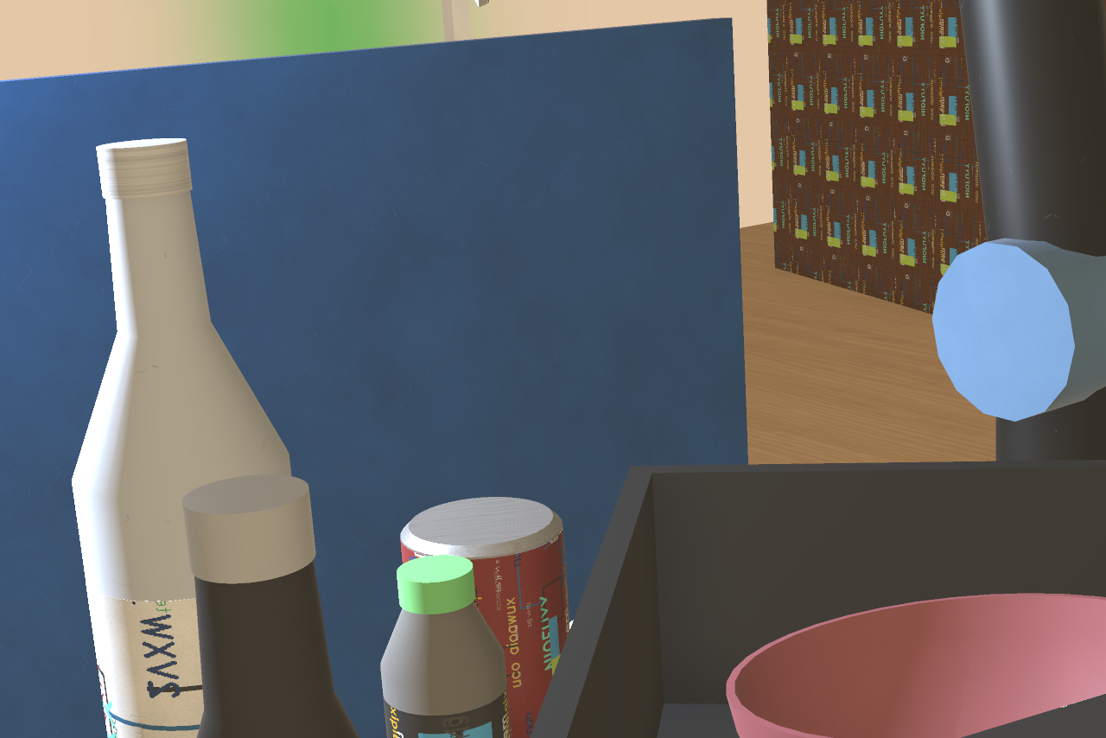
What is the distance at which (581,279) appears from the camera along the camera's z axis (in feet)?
3.744

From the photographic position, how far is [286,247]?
100.1cm

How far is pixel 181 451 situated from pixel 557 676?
0.483 feet

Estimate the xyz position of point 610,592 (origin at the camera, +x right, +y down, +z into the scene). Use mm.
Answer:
(22, 84, 599)

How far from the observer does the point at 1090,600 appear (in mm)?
579

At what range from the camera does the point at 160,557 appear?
21.01 inches

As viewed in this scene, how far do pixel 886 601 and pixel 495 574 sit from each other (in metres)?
0.188

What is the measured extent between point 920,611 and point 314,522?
52.8 cm

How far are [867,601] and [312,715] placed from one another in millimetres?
412

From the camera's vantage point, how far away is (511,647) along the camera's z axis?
2.288 feet

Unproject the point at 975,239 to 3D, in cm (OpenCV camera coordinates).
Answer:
(120.3, -36.8, 451.4)

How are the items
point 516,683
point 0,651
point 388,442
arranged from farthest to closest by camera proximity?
point 388,442
point 0,651
point 516,683

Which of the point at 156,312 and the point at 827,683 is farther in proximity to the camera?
the point at 827,683

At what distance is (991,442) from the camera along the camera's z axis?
3.482m

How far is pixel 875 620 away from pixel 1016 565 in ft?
0.478

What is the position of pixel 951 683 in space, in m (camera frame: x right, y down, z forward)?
(0.152, 0.119, 0.602)

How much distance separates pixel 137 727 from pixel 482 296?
576 millimetres

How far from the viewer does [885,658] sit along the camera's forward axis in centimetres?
60.6

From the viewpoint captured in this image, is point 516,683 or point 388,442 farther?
point 388,442

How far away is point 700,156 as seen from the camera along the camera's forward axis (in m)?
1.189

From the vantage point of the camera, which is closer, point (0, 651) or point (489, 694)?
point (489, 694)

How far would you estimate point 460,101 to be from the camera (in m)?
1.059

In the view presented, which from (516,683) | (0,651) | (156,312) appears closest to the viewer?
(156,312)
